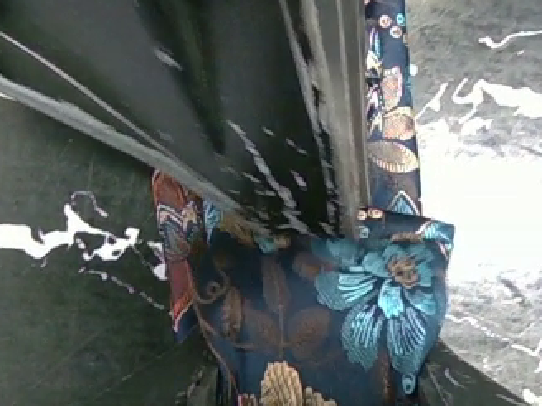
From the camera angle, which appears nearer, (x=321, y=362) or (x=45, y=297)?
(x=321, y=362)

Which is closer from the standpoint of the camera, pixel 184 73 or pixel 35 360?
pixel 184 73

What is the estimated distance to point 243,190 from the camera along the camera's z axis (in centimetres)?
10.9

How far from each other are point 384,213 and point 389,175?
0.034ft

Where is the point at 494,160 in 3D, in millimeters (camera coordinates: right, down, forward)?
(55, -10, 155)

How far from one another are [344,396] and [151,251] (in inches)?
3.04

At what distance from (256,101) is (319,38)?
0.016 metres

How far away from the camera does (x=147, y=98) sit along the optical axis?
3.86 inches

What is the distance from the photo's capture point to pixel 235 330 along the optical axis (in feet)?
0.342

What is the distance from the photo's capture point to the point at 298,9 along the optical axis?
77 mm

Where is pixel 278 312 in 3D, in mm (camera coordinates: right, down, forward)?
(1, 18, 103)

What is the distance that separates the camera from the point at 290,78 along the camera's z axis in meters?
0.087

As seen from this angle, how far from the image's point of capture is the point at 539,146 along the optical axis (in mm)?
154

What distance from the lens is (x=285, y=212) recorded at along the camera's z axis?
0.359 ft

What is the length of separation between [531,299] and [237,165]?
0.291ft

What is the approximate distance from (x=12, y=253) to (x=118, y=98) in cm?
7.8

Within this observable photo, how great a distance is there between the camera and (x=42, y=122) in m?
0.163

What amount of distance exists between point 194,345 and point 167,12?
2.19 inches

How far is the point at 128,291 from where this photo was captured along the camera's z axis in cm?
15.9

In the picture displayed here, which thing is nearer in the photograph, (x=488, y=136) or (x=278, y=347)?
(x=278, y=347)

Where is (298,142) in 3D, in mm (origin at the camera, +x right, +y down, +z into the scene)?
(4, -9, 97)
